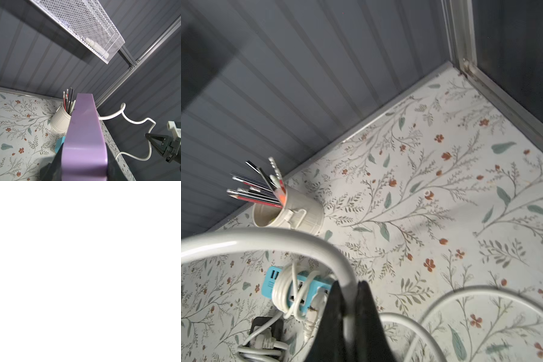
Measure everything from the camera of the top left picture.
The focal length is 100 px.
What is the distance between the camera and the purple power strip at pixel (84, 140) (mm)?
73
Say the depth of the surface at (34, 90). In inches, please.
21
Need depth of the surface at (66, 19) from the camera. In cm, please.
28
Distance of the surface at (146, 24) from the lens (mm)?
584
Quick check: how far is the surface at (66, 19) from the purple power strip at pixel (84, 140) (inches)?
12
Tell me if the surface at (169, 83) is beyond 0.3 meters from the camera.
Yes
